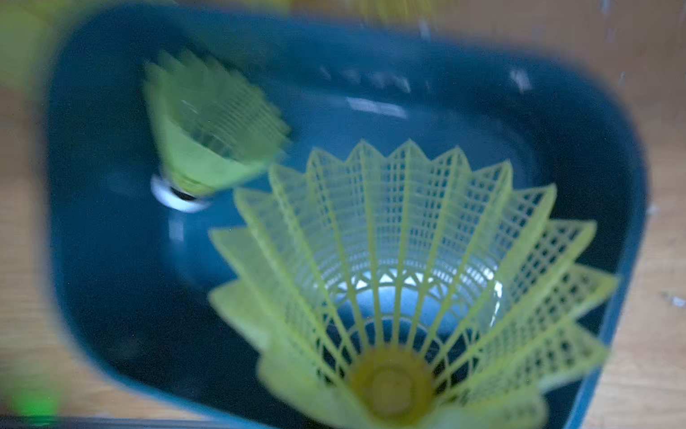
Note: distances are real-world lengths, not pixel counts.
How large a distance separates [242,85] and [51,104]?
77 millimetres

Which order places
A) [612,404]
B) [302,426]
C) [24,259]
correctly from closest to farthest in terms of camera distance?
[302,426]
[612,404]
[24,259]

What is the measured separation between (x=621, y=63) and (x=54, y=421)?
1.534 ft

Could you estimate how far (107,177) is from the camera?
16.5 cm

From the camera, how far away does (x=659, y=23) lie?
0.417ft

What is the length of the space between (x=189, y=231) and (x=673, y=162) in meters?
0.275

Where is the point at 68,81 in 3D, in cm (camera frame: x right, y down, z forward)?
(-11.6, -5.3, 14.2)

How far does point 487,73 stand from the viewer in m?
0.108

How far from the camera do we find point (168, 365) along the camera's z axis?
0.566ft

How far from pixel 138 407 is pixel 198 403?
14.8 cm

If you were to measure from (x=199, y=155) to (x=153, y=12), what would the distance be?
0.057 metres

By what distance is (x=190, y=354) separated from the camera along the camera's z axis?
0.182 metres

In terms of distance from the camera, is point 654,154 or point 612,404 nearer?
point 654,154

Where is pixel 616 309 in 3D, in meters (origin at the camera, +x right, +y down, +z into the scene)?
(0.099, 0.032, 0.099)

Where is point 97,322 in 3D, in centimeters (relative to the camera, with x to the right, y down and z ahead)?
(-11.8, 4.9, 16.2)

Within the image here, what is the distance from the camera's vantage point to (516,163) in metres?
0.150

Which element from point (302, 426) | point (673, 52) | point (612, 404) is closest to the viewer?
point (302, 426)

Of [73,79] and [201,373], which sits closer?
[73,79]

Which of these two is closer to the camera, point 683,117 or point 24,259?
point 683,117

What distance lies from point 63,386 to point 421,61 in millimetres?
354

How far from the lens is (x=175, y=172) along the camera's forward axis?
172 mm

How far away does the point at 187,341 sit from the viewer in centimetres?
18.8

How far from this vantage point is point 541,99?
111 millimetres
